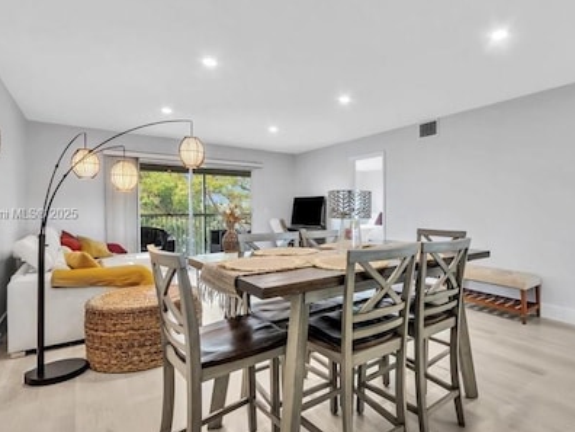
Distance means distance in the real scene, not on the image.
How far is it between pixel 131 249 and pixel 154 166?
1.44 metres

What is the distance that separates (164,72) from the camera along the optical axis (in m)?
3.42

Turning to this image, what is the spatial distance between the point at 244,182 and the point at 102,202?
94.0 inches

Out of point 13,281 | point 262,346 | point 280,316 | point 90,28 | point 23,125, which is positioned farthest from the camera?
point 23,125

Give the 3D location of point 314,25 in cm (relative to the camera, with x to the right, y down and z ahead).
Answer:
(21, -127, 239)

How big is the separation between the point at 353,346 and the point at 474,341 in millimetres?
2063

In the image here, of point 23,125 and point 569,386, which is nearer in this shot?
point 569,386

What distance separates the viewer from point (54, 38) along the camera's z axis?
294cm

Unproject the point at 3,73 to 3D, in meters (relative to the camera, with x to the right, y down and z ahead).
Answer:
(-2.42, -1.26, 3.74)

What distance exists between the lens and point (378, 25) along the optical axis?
2.31 metres

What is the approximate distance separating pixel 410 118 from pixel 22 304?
14.3ft

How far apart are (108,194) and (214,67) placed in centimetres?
368

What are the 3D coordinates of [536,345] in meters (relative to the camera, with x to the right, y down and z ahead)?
(2.12, 1.10, 2.69)

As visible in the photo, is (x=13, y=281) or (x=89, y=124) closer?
(x=13, y=281)

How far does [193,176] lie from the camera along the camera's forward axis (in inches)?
279

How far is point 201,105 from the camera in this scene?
4410 millimetres

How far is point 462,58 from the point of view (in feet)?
8.86

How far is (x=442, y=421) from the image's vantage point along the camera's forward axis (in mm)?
1878

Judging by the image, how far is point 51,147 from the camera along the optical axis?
19.1ft

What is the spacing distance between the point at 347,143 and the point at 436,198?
2.17 meters

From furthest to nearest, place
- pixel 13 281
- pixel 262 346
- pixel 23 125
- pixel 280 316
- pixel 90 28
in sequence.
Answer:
pixel 23 125 → pixel 13 281 → pixel 90 28 → pixel 280 316 → pixel 262 346

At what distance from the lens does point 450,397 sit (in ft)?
5.75

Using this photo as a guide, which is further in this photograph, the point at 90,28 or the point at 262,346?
the point at 90,28
